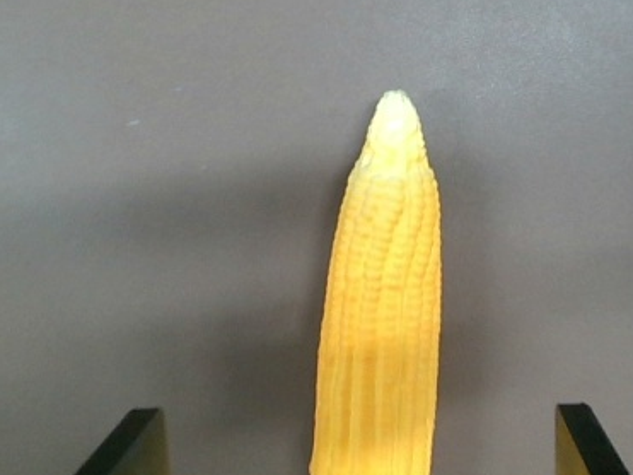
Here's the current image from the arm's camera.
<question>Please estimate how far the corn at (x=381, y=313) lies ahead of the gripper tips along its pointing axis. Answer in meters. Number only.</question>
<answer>0.082</answer>
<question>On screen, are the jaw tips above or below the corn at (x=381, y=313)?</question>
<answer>below</answer>
